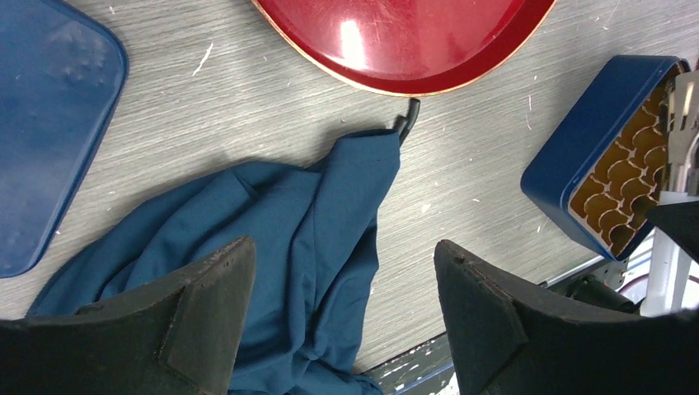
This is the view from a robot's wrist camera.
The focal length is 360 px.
Seen in this image, does the gripper lie right or left of the dark blue cloth @ (304, 209)?

right

Tell me: which way should the gripper move sideways to line up with the red tray @ (401, 47), left or right?

right

If the red tray @ (401, 47) were slid to the dark blue cloth @ (304, 209), which way would it move in the image, down or up?

down

gripper goes 0.13 m forward, fingertips past the red tray @ (401, 47)? True or false?

false

